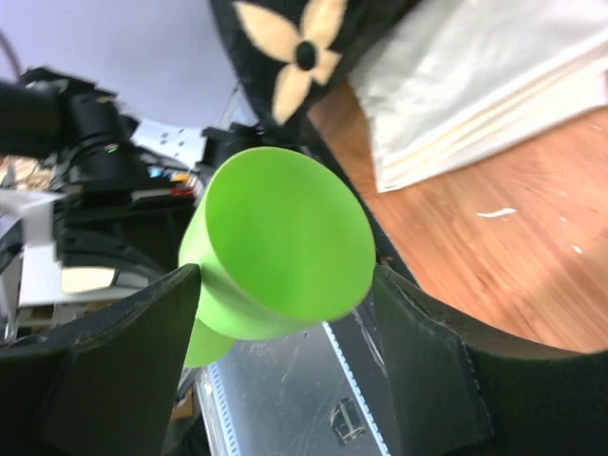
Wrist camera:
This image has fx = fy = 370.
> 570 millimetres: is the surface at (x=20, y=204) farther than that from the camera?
No
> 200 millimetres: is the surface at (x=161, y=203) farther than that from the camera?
Yes
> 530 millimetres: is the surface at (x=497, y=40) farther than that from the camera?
No
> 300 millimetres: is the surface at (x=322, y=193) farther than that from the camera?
No
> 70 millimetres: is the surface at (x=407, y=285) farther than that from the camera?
Yes
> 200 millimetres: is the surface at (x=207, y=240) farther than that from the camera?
No
